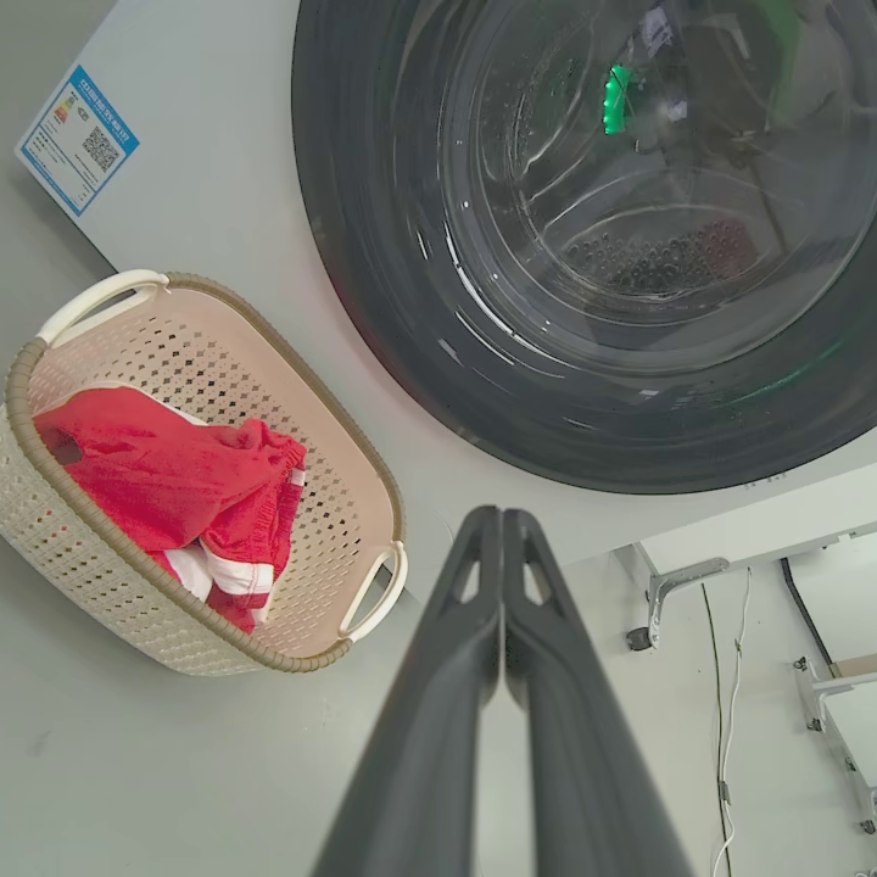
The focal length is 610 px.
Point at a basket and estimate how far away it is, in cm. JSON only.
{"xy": [178, 342], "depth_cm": 47.1}
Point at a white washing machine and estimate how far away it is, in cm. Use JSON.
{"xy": [633, 235], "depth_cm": 44.5}
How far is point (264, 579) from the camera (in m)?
0.42
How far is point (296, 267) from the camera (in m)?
0.47
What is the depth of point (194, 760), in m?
0.43
